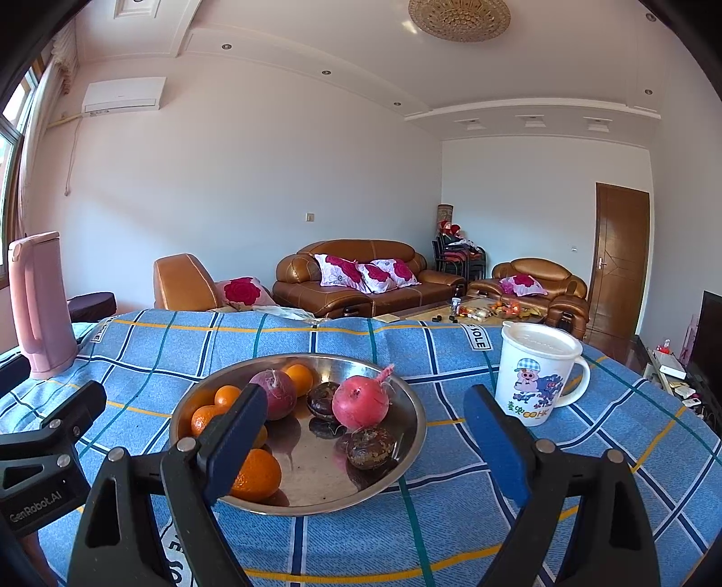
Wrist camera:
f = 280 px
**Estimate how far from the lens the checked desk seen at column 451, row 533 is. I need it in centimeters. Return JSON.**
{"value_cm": 14}

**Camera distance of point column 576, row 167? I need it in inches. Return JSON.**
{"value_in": 106}

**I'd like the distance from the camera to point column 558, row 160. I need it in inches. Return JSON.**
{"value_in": 113}

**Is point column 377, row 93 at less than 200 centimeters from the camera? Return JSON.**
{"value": false}

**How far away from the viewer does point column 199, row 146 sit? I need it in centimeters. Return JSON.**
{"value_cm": 185}

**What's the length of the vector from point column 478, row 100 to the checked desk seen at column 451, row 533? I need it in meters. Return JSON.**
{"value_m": 4.08}

